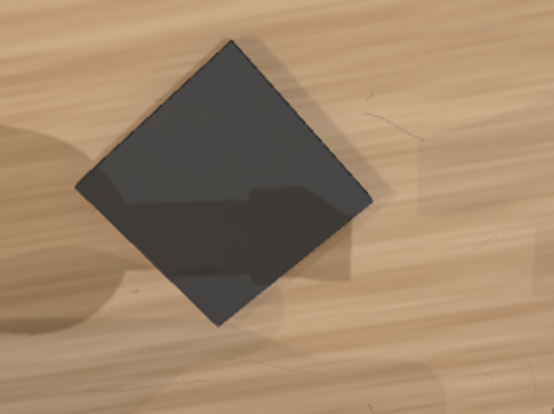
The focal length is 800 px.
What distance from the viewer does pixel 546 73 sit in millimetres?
217

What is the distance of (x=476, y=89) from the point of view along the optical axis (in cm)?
21.7

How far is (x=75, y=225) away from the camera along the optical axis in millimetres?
224

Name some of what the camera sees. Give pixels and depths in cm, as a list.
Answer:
- tile [225, 186]: 21.7 cm

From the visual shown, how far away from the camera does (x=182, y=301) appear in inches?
9.20

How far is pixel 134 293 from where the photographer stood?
23.2 cm

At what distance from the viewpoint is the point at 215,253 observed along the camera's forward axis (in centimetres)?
22.3
